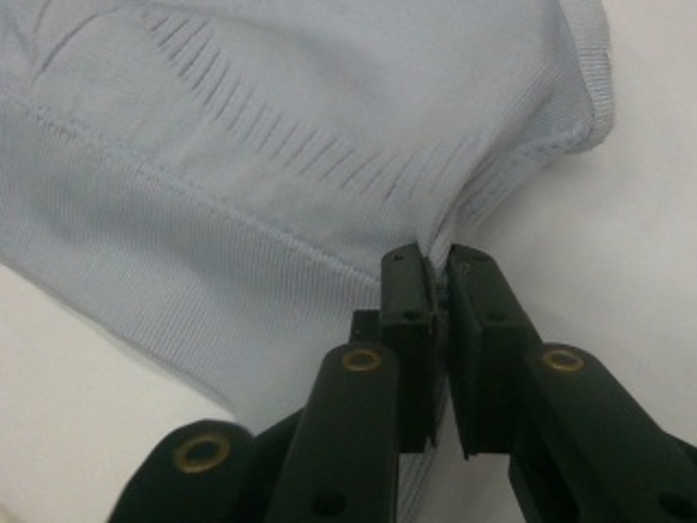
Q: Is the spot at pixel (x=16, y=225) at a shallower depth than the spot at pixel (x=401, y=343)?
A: No
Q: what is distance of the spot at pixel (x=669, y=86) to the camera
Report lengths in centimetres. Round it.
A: 17
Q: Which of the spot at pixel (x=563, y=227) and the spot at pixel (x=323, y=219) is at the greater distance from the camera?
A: spot at pixel (x=563, y=227)
